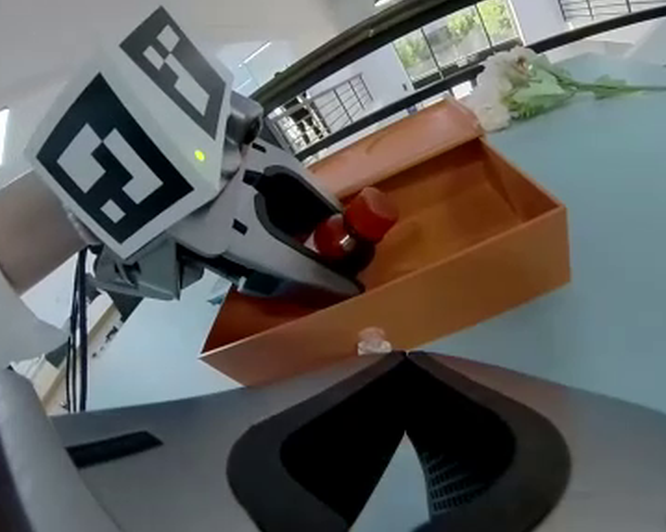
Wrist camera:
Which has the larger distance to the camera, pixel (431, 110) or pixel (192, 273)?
pixel (431, 110)
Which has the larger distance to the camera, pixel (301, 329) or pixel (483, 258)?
pixel (301, 329)
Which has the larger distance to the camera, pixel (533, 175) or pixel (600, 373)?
pixel (533, 175)
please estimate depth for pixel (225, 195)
144 mm
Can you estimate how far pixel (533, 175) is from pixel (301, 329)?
237 mm
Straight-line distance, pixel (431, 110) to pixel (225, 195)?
256 mm
